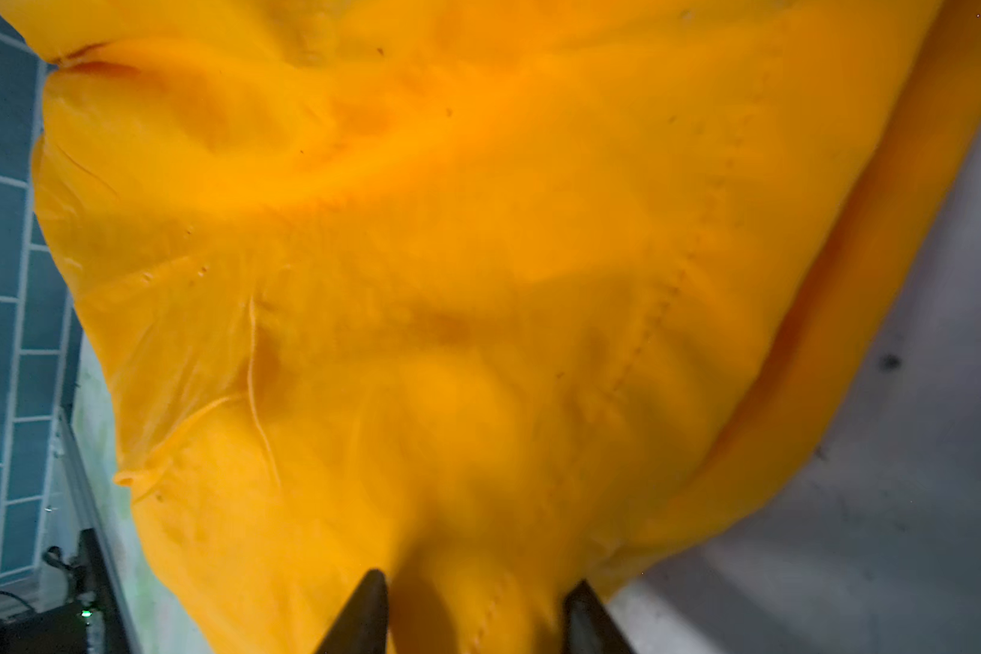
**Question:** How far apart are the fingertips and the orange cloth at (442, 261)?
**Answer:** 79 mm.

